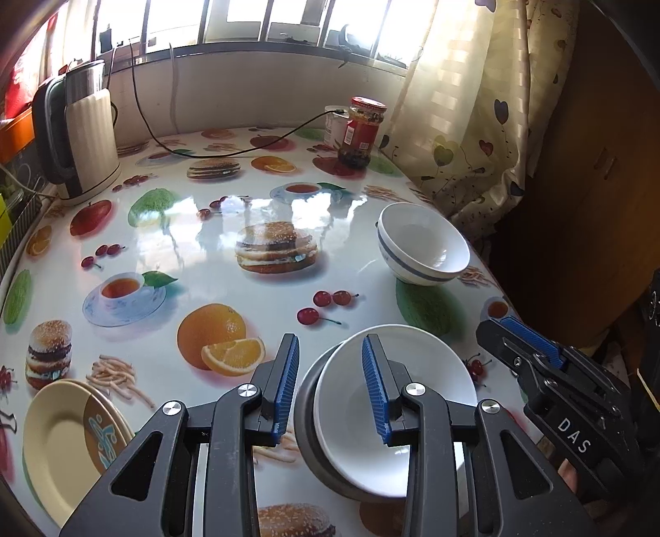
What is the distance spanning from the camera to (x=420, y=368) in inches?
6.30

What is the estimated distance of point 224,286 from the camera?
23.8 cm

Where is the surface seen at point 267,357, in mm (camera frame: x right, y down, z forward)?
(-52, 68, 204)

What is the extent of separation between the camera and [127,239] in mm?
243

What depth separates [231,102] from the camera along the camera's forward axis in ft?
1.50

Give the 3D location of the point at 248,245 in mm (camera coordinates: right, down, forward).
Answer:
(-91, -36, 278)

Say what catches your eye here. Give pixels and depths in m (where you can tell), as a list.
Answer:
- shallow white ceramic bowl (350,420)
- counter (173,231): 0.267 m

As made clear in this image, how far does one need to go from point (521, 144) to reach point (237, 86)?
0.66 meters

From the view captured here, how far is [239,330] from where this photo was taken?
0.21m

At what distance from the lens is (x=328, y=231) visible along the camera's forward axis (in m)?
0.32

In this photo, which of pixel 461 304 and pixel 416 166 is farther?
pixel 416 166

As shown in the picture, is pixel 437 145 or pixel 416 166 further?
pixel 416 166

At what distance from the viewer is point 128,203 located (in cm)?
28.1

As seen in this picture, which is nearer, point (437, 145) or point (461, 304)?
point (461, 304)

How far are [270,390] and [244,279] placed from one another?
18.6cm

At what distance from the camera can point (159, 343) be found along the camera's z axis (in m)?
0.18

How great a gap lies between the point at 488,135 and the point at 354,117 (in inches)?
16.62

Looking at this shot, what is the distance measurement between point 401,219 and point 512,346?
202 mm
